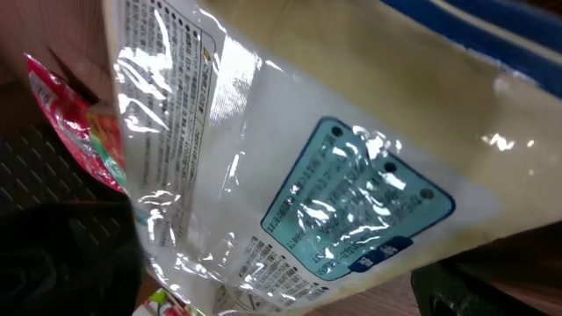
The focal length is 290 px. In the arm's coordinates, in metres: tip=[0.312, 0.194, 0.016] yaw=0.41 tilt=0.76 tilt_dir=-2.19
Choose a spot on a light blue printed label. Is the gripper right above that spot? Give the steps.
Light blue printed label: at (356, 202)
Spot straight below the gripper: (288, 249)
Error right in the image ≈ 0.015 m
Error up in the image ≈ 0.033 m
Image right, in the arm's axes = (cos(yaw), sin(yaw)) = (cos(0.41), sin(0.41)) = (0.917, 0.399)
Image up, in the arm's axes = (-sin(yaw), cos(yaw)) = (-0.399, 0.917)
Move = error right * image right + error up * image up = 0.015 * (0.917, 0.399) + 0.033 * (-0.399, 0.917) = (0.001, 0.036) m
New position = tip + move = (0.312, 0.194) + (0.001, 0.036) = (0.313, 0.230) m
Distance to move = sqrt(0.001^2 + 0.036^2) = 0.036 m
Lined up (within 0.02 m)? 0.036 >= 0.02, so no
